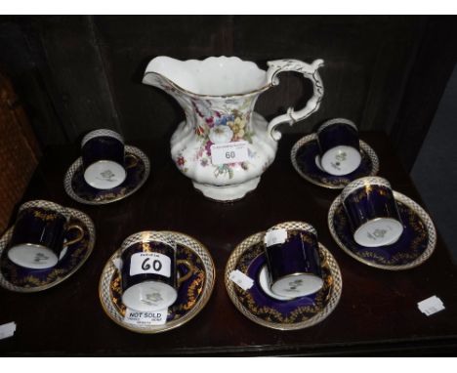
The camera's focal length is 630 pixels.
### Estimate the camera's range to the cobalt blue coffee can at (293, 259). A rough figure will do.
59cm.

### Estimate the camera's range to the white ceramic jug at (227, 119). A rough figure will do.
63cm.

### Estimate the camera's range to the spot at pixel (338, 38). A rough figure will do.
75cm.

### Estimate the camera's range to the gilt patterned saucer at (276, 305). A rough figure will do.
61cm.

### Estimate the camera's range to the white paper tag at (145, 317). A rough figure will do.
61cm.

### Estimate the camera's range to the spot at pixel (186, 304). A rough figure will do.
62cm.

